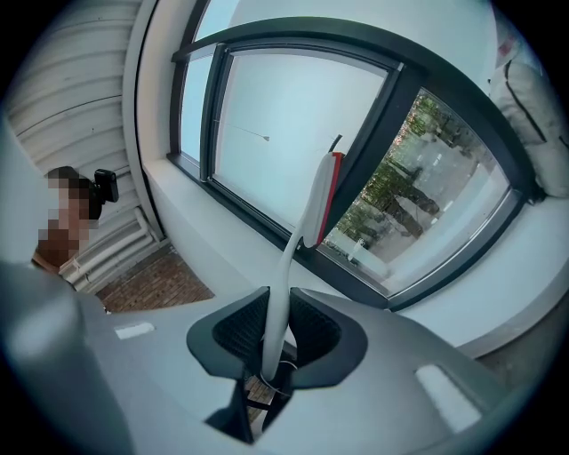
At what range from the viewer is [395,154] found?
0.39 metres

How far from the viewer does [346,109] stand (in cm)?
37.2

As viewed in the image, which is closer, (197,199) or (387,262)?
(387,262)

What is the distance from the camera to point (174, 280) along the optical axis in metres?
1.37

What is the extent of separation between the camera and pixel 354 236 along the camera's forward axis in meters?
0.65

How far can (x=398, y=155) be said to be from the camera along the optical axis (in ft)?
1.25

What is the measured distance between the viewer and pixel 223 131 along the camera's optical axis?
70.5 centimetres

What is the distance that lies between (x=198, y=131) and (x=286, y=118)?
87.6 centimetres

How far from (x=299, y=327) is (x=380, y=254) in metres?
0.73

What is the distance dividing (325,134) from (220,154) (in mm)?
698

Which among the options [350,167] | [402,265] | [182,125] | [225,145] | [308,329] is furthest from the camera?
[182,125]

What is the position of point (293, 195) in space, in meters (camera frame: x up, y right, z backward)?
(0.154, 0.057, -0.678)

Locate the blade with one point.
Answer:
(321, 200)

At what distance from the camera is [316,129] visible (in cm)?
46.3

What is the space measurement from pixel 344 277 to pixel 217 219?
799mm

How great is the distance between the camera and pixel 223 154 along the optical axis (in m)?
0.79

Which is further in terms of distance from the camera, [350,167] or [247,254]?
[247,254]

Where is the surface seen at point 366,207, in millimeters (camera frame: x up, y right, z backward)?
(84, 382, -552)
